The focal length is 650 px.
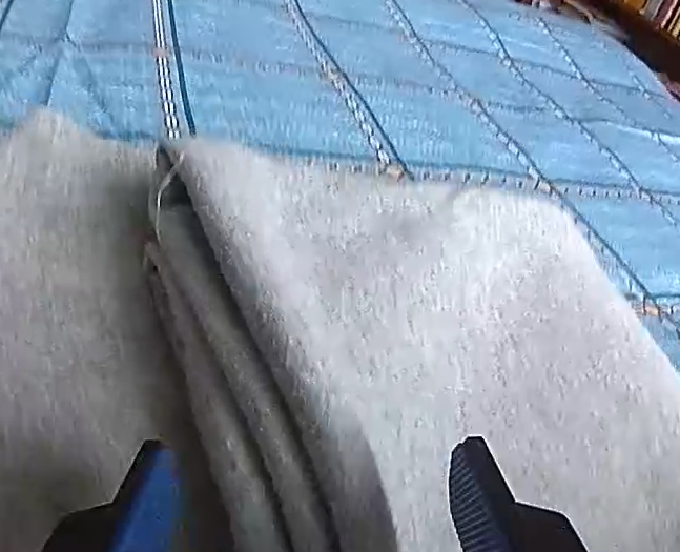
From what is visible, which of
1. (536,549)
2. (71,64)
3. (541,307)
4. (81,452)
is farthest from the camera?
(71,64)

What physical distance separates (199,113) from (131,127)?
4.9 centimetres

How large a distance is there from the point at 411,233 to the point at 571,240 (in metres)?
0.08

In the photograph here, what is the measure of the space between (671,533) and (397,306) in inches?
4.83

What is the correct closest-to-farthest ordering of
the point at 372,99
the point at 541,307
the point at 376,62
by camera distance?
the point at 541,307 → the point at 372,99 → the point at 376,62

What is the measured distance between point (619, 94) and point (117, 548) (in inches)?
32.44

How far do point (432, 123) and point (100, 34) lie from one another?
0.25 meters

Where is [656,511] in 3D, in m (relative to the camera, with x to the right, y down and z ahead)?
(0.107, 0.078, 0.189)

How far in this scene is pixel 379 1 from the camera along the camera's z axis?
67.2cm

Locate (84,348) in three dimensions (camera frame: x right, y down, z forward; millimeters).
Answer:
(-76, 21, 181)

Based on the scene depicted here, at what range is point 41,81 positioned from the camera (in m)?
0.33

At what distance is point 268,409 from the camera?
155 millimetres

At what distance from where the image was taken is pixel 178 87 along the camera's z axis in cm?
37.7

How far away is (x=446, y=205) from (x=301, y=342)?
10.2cm

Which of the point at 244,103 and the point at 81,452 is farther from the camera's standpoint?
the point at 244,103

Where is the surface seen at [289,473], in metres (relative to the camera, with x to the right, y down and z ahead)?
(-0.011, 0.045, 0.144)

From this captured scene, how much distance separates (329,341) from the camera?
17.9cm

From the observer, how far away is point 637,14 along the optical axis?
7.600ft

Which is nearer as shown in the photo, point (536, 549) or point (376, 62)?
point (536, 549)

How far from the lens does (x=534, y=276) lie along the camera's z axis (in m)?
0.24

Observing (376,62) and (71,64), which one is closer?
(71,64)

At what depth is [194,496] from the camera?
157 millimetres

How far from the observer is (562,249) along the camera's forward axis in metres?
0.26
